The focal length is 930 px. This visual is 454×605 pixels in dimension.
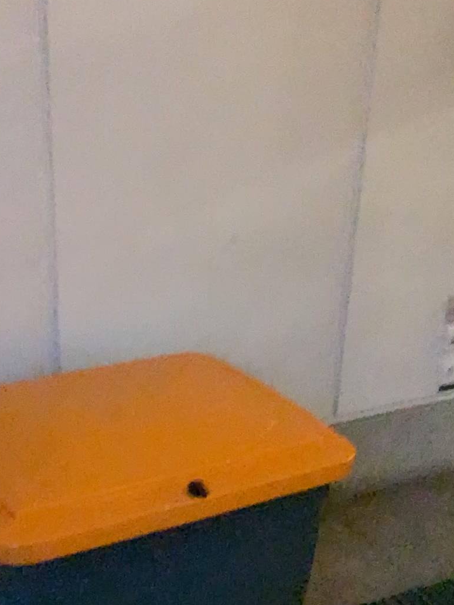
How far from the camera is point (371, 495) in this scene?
10.0ft

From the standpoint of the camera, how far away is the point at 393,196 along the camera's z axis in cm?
276

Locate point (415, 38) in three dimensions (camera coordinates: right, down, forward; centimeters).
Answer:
(50, -71, 263)

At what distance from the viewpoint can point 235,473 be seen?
175 centimetres

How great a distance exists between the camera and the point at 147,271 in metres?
2.41

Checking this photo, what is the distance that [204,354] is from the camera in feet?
8.33

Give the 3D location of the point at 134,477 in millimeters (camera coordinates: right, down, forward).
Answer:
(-169, 322, 1686)

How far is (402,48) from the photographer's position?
261cm

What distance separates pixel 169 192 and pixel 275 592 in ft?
3.36

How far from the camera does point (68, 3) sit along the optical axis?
2.10 m

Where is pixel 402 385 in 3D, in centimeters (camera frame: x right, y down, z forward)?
(56, 27, 301)

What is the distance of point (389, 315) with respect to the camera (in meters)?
2.90

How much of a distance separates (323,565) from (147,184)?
1191mm

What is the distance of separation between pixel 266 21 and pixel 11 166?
0.74 meters

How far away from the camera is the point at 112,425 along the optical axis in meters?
1.84
